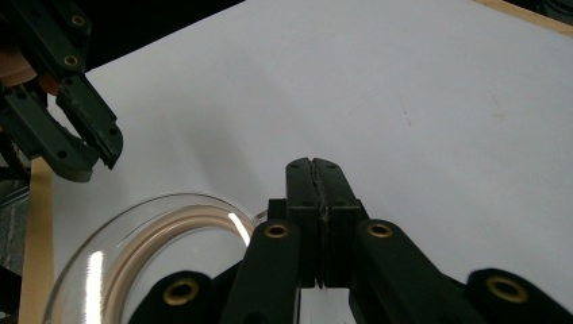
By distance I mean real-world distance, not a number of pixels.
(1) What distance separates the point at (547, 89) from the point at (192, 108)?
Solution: 13.1 inches
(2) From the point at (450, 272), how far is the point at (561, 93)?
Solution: 7.4 inches
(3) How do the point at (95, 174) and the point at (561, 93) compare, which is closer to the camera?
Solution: The point at (561, 93)
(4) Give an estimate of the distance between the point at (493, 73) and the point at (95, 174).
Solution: 15.5 inches
